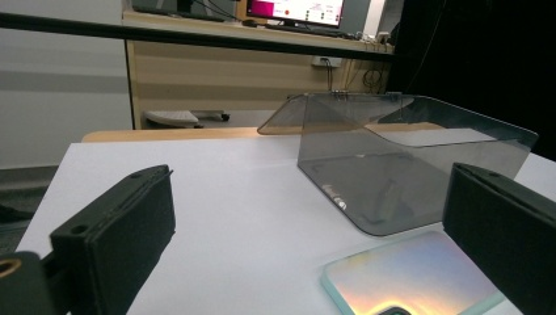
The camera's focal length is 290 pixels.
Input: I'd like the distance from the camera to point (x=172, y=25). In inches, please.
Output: 47.9in
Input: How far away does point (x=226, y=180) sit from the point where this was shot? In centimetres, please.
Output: 33.6cm
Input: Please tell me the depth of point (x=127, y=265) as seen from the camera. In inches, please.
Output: 2.6in
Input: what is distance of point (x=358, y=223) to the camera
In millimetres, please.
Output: 280mm
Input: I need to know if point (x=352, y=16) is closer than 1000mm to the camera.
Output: no
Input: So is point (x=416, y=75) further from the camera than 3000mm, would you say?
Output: no
